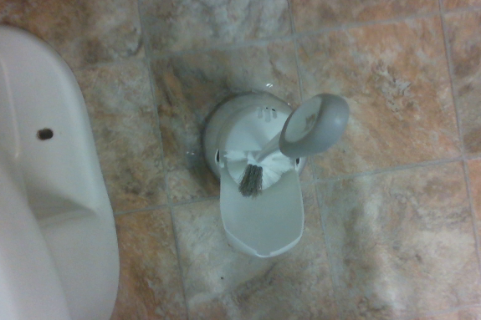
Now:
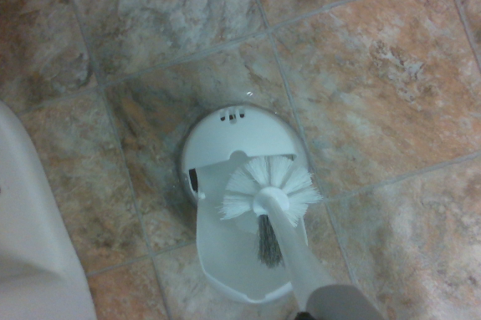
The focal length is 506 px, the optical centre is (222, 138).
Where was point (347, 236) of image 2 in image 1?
[327, 210]
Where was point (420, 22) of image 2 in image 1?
[414, 50]
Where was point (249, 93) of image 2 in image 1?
[269, 84]
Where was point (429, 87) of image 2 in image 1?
[411, 103]
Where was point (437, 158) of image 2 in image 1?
[407, 160]
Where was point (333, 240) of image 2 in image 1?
[316, 211]
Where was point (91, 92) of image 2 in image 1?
[138, 61]
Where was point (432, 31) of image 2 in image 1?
[422, 59]
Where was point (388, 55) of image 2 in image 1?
[385, 72]
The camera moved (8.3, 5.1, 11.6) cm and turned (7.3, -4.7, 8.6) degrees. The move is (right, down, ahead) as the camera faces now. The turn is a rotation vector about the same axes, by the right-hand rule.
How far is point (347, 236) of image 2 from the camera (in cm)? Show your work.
Same point in image 1: (327, 210)
Lens distortion: small
Corrected for the turn = (327, 210) rotated by (-7.3, 4.7, -8.6) degrees = (389, 259)
Shift in x = 389 − 347 = 42 px
Pixels from centre = 389 − 222 = 167 px
Depth = (focal length × move right − pixels from centre × move ahead) / shift = (506 × 8.3 − 167 × 11.6) / 42 = (4199.8 − 1937.2) / 42 = 2262.6 / 42 = 53.9 cm
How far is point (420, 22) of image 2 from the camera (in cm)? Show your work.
Same point in image 1: (414, 50)
Lens distortion: small
Corrected for the turn = (414, 50) rotated by (-7.3, 4.7, -8.6) degrees = (448, 82)
Shift in y = 82 − 22 = 60 px
Pixels from centre = 82 − 138 = -56 px
Depth = (focal length × move down − pixels from centre × move ahead) / shift = (506 × 5.1 − (-56) × 11.6) / 60 = (2580.6 − (-649.6)) / 60 = 3230.2 / 60 = 53.8 cm
